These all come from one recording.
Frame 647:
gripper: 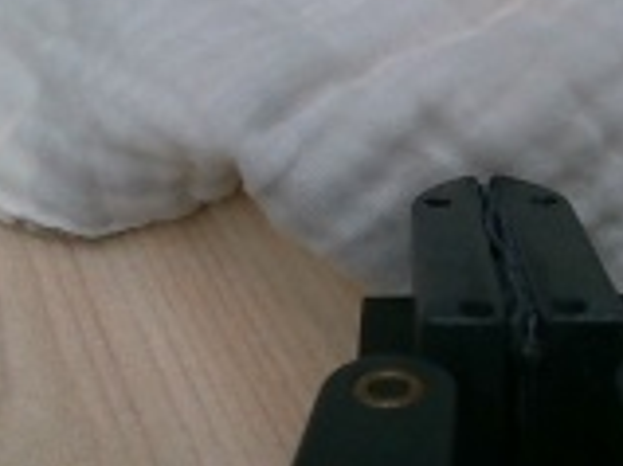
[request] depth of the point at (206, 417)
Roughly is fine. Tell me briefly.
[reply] I'd say 12 centimeters.
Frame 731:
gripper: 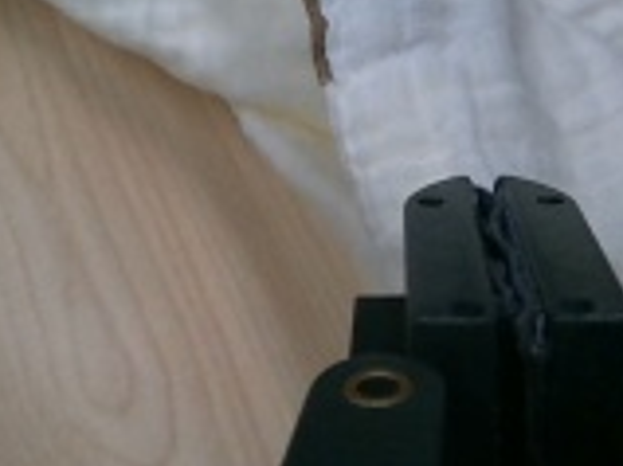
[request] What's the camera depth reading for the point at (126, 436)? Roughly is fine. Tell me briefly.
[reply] The camera is 17 centimeters from the point at (126, 436).
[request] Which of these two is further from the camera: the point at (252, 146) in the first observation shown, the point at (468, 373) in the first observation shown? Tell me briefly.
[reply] I think the point at (252, 146) in the first observation shown.
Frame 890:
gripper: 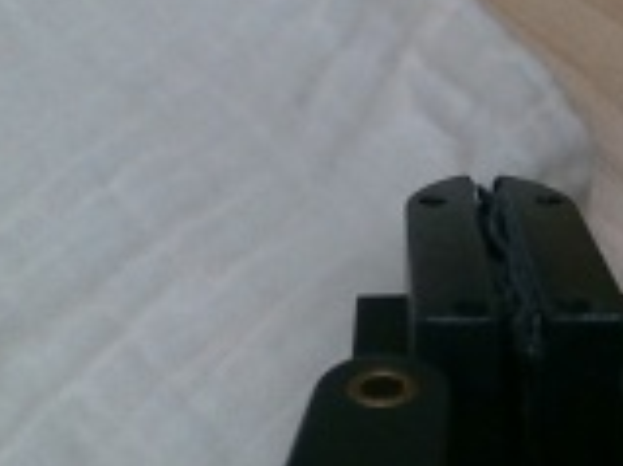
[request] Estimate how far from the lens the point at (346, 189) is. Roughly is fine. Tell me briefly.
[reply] Approximately 12 centimeters.
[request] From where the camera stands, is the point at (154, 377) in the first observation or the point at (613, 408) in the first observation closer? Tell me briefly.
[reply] It's the point at (613, 408) in the first observation.
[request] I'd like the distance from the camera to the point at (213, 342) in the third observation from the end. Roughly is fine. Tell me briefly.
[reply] That's 12 centimeters.
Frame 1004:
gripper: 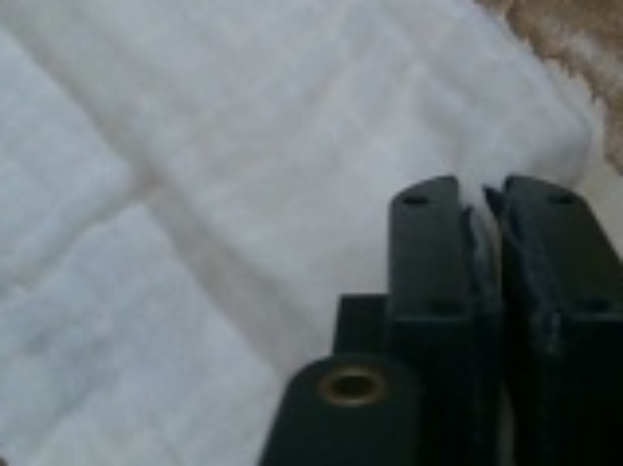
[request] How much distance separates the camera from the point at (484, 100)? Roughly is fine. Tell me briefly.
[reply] 11 centimeters.
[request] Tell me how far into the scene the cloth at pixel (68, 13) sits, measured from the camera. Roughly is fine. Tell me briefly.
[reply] 14 centimeters.
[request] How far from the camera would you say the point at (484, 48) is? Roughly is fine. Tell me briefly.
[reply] 12 centimeters or so.
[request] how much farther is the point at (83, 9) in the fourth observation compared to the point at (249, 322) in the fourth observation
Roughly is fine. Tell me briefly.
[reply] Approximately 3 centimeters.
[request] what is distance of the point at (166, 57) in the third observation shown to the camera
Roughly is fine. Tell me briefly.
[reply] It's roughly 14 centimeters from the lens.
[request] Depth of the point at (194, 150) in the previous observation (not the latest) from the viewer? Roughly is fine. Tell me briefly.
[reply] Looks like 13 centimeters.
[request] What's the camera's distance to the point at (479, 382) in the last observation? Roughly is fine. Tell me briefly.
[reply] I'd say 8 centimeters.
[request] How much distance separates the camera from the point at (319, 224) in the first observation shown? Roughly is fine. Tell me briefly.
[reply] It's 11 centimeters away.
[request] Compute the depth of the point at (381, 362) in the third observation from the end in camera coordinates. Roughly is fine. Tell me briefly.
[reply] Close to 7 centimeters.
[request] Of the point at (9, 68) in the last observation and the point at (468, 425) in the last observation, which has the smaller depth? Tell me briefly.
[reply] It looks like the point at (468, 425) in the last observation is nearer.
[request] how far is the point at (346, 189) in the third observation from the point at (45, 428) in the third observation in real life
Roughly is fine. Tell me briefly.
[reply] Best guess: 5 centimeters.
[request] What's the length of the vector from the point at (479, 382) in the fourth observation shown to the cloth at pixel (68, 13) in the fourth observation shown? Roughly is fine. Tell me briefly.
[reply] Best guess: 10 centimeters.
